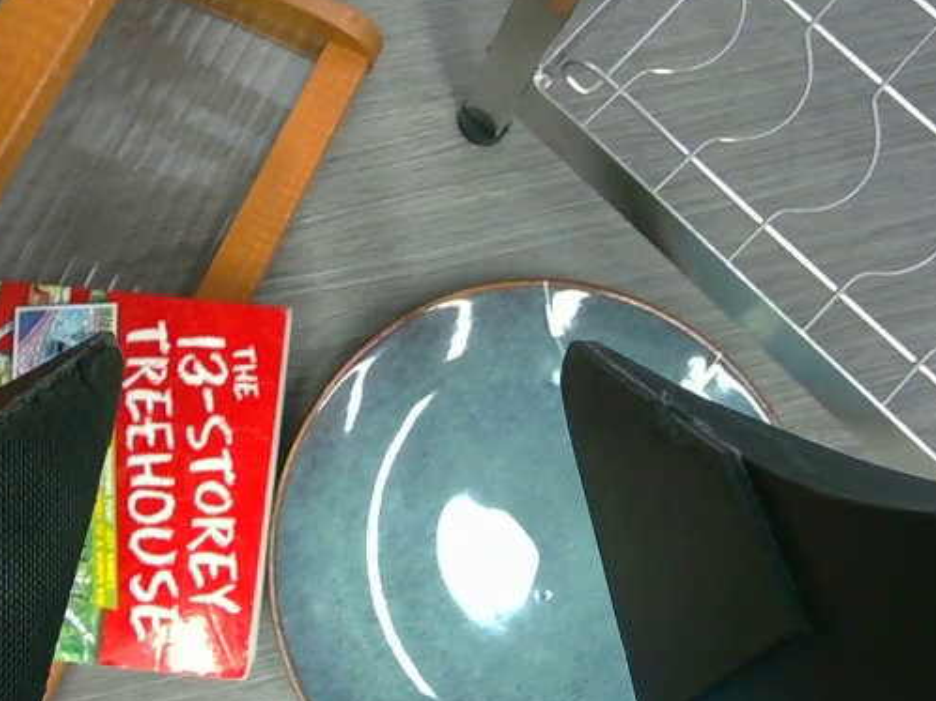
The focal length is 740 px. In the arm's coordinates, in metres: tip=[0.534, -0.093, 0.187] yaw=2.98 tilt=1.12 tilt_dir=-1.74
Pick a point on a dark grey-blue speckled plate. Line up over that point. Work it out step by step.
Dark grey-blue speckled plate: at (440, 583)
Spot straight below the gripper: (345, 396)
Error right in the image ≈ 0.038 m
Error up in the image ≈ -0.073 m
Image right, in the arm's axes = (cos(yaw), sin(yaw)) = (cos(2.98), sin(2.98)) = (-0.987, 0.161)
Image up, in the arm's axes = (-sin(yaw), cos(yaw)) = (-0.161, -0.987)
Move = error right × image right + error up × image up = 0.038 × (-0.987, 0.161) + (-0.073) × (-0.161, -0.987) = (-0.026, 0.078) m
New position = tip + move = (0.534, -0.093) + (-0.026, 0.078) = (0.508, -0.015) m
Length of the move = √((-0.026)² + 0.078²) = 0.082 m
Lined up before moving (within 0.02 m)? 0.082 ≥ 0.02, so no
